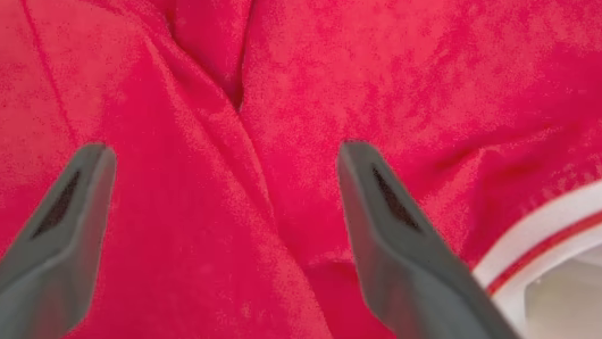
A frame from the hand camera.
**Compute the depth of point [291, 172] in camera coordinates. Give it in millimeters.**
156

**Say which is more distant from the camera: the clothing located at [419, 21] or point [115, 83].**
clothing located at [419, 21]

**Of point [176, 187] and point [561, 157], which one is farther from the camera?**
point [561, 157]

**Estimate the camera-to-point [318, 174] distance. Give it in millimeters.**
157

